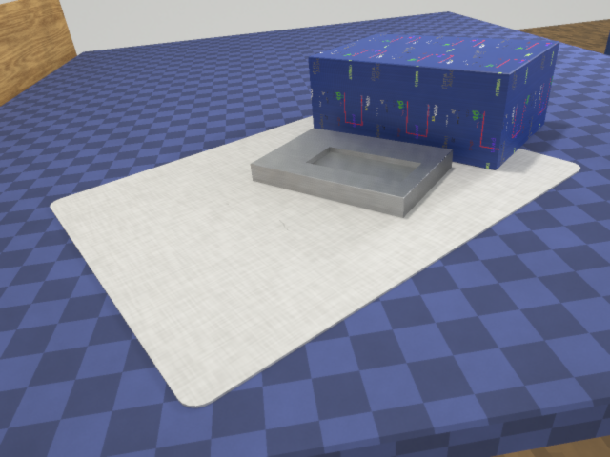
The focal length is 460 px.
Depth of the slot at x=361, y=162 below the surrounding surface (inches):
0.2
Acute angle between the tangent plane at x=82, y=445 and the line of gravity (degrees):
90
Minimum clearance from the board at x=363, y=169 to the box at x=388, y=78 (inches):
0.4
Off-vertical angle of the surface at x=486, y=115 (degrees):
0
